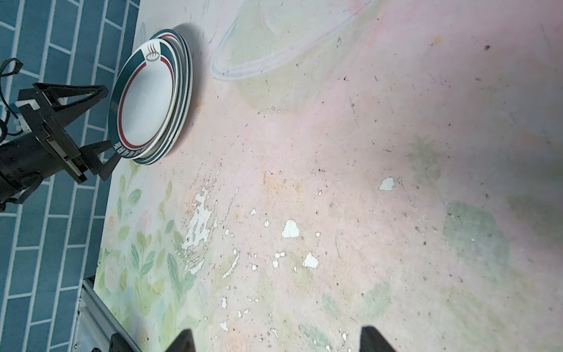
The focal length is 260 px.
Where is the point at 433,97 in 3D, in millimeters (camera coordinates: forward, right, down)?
(204, 114, -54)

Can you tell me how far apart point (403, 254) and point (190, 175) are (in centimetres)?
29.2

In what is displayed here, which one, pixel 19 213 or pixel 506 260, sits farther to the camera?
pixel 19 213

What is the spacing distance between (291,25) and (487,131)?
215mm

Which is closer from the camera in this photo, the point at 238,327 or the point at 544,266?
the point at 544,266

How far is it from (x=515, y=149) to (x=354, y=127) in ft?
0.355

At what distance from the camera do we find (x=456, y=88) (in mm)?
196

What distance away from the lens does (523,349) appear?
15.5cm

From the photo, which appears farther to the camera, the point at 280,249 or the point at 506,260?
the point at 280,249

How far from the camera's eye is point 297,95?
11.08 inches

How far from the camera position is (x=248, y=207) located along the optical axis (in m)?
0.302

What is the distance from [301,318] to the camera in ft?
0.796

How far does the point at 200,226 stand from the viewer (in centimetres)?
35.0

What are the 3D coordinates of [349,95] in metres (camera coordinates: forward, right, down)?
(0.246, 0.062, -0.068)

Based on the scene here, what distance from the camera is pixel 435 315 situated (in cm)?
18.3

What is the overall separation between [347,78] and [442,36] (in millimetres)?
74

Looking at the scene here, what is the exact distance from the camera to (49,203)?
51.4 centimetres
